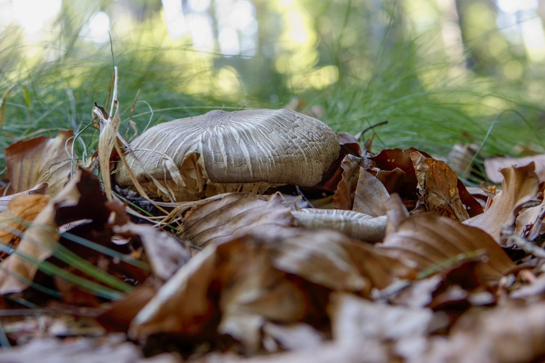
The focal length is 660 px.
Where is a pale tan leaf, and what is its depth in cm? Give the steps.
Pixel: (335, 260)
Endpoints: (270, 246), (409, 275)
Span in the image = sqrt((409 - 270)^2 + (275 - 246)^2) = 142 px
Physical span ≈ 4.7 cm
Distance = focal length * physical span / span in the image = 660 * 4.7 / 142 = 21.8 cm
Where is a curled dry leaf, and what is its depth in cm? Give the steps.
Pixel: (263, 283)
Endpoints: (134, 320), (402, 263)
Span in the image = sqrt((402 - 134)^2 + (320 - 263)^2) = 274 px
Physical span ≈ 9.2 cm
Distance = focal length * physical span / span in the image = 660 * 9.2 / 274 = 22.2 cm
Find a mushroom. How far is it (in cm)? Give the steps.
Pixel: (229, 153)
Endpoints: (118, 168), (337, 142)
Span in the image = sqrt((337 - 118)^2 + (168 - 142)^2) = 221 px
Physical span ≈ 11.1 cm
Distance = focal length * physical span / span in the image = 660 * 11.1 / 221 = 33.1 cm
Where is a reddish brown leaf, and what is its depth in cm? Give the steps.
Pixel: (446, 244)
Endpoints: (388, 234), (513, 264)
Span in the image = sqrt((513 - 388)^2 + (264 - 234)^2) = 129 px
Physical span ≈ 4.9 cm
Distance = focal length * physical span / span in the image = 660 * 4.9 / 129 = 25.1 cm
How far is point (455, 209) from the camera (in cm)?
33.9
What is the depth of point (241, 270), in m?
0.22
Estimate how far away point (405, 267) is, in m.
0.23
